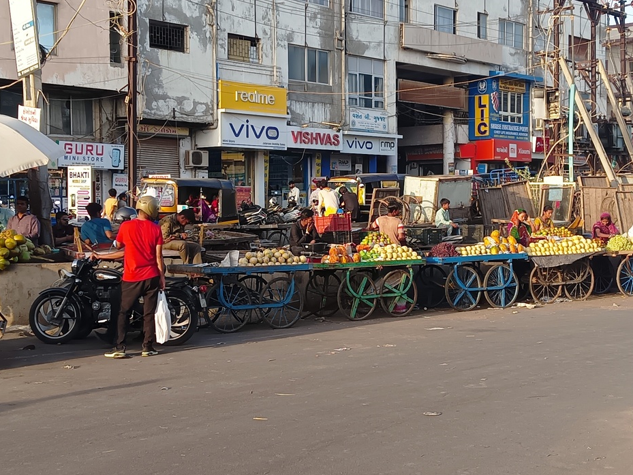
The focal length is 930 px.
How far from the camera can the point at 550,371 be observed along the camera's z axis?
967 cm

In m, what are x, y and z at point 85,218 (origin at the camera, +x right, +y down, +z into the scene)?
(-4.82, -0.40, 19.60)

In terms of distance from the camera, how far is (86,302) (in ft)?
40.0

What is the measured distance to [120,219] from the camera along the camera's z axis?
18107mm

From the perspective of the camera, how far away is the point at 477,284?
16.3m

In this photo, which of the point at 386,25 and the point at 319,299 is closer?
the point at 319,299

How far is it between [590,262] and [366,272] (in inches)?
220

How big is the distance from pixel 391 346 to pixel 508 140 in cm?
3587

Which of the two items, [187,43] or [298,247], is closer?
[298,247]

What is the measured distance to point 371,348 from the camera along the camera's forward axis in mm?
11579

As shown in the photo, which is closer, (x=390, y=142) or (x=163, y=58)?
(x=163, y=58)

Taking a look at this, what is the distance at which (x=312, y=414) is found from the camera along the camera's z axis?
7664mm

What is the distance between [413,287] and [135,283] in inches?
225

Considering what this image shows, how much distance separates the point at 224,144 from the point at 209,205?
11058 mm

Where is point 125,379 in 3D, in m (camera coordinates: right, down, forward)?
(-1.95, 1.45, 9.55)

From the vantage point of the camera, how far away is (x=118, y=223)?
57.2 feet

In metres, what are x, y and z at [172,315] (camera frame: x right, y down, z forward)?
(-1.84, 1.00, 12.01)

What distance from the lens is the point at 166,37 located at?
32779mm

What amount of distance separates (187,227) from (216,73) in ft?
61.7

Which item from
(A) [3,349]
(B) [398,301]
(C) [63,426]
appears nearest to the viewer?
(C) [63,426]

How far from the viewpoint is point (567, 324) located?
1387 centimetres

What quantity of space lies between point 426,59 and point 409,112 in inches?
126

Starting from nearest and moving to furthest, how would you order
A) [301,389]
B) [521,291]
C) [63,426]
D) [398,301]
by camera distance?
1. [63,426]
2. [301,389]
3. [398,301]
4. [521,291]
